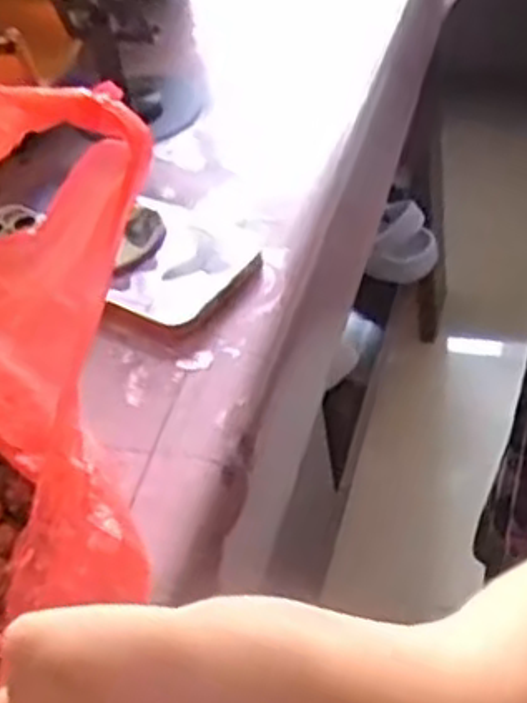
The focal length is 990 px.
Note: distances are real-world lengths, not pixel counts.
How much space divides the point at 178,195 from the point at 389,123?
1.007 ft

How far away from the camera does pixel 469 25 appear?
1305mm

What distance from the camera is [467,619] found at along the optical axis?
9.84 inches

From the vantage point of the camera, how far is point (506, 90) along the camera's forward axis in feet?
4.529

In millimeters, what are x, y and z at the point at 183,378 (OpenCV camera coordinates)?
(-39, 13, 508)

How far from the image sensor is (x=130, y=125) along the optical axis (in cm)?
42.4

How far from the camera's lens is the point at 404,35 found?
30.86 inches

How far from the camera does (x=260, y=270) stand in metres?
0.554

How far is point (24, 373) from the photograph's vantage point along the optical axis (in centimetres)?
47.5

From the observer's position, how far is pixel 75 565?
37.9cm

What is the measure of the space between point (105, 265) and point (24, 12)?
1.034 feet

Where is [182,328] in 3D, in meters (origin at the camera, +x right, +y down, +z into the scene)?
(-0.041, -0.012, 0.527)

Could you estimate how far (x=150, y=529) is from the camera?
440mm

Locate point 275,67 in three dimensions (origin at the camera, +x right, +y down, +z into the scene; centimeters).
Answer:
(1.5, -31.3, 110.1)
